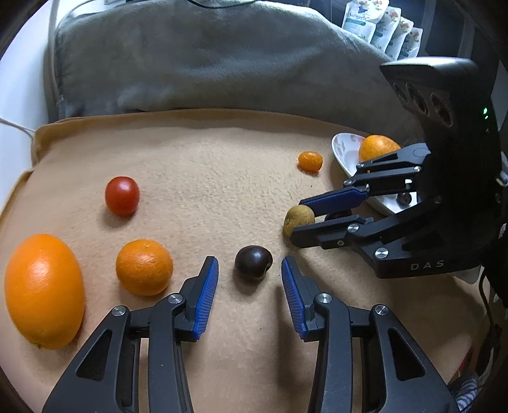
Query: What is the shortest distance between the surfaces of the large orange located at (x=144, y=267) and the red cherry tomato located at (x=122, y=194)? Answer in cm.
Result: Approximately 3.9 centimetres
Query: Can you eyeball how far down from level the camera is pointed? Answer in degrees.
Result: Approximately 49°
